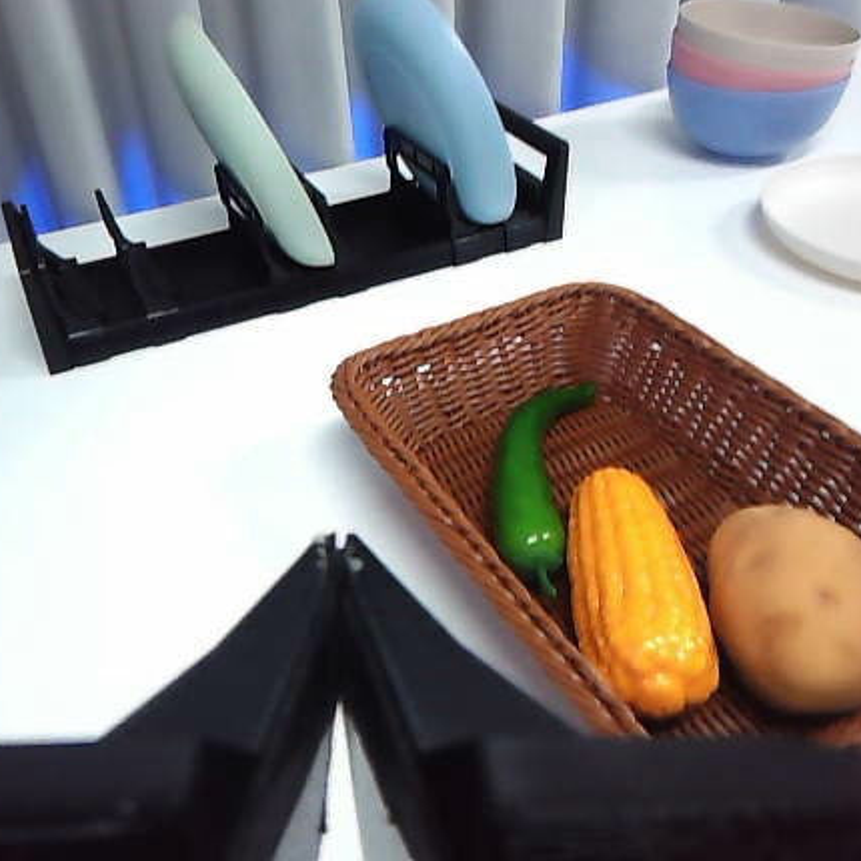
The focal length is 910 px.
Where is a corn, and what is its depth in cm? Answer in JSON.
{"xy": [639, 615], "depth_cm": 35.5}
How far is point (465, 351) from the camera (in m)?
0.52
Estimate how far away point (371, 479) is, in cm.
51.3
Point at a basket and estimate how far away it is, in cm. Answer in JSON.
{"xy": [685, 415], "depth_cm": 49.3}
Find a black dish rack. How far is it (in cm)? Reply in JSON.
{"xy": [125, 301], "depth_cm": 65.5}
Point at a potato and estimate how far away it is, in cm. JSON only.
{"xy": [799, 591], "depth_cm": 35.1}
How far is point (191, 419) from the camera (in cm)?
56.9
